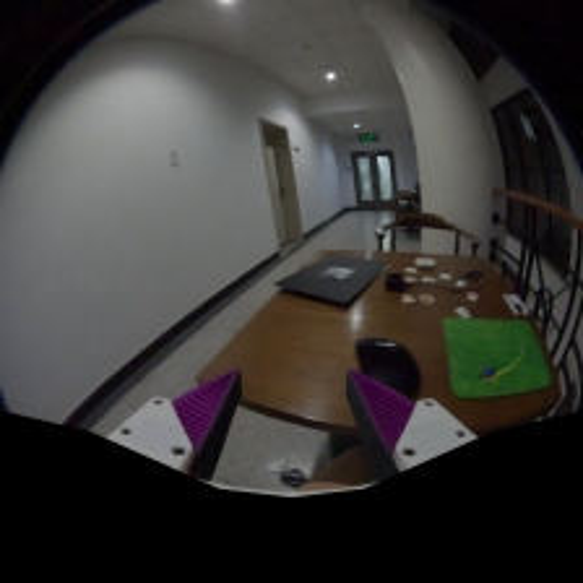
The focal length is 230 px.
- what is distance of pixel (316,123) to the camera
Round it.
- 402 cm
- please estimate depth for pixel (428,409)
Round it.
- 8 cm
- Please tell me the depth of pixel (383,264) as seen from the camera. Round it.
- 69 cm
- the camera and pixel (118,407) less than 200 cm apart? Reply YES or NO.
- YES
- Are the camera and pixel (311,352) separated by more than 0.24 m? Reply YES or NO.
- YES
